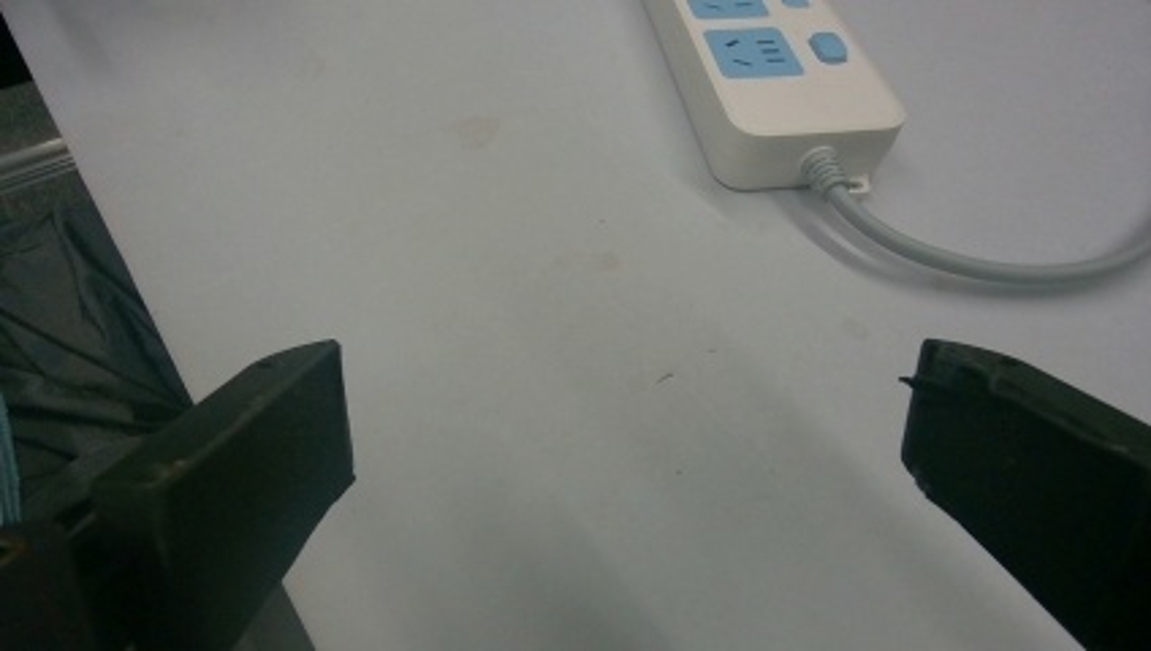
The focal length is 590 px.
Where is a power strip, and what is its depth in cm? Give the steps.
Location: (785, 90)
Endpoints: (682, 96), (894, 96)
Apparent span = 894 − 682 = 212 px
Actual span ≈ 8.2 cm
Depth = focal length × actual span / apparent span = 590 × 8.2 / 212 = 22.8 cm
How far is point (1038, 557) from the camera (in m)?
0.072
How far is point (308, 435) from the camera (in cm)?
7.9
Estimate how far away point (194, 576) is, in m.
0.060
